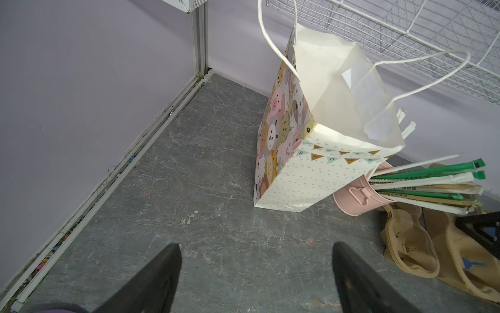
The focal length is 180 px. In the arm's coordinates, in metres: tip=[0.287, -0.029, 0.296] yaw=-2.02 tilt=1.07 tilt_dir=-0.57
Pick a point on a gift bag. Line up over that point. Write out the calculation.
Gift bag: at (330, 131)
Going straight down, the gripper lands at: (217, 273)
Error right in the image ≈ 0.087 m
Error up in the image ≈ 0.109 m
Image right, in the arm's axes = (cos(yaw), sin(yaw)) = (cos(-2.02), sin(-2.02)) = (-0.434, -0.901)
Image up, in the arm's axes = (-sin(yaw), cos(yaw)) = (0.901, -0.434)
Move = error right × image right + error up × image up = 0.087 × (-0.434, -0.901) + 0.109 × (0.901, -0.434) = (0.060, -0.126) m
New position = tip + move = (0.287, -0.029) + (0.060, -0.126) = (0.347, -0.155) m
Length of the move = √(0.060² + (-0.126)²) = 0.140 m
Already lined up (within 0.02 m)? 0.140 ≥ 0.02, so no
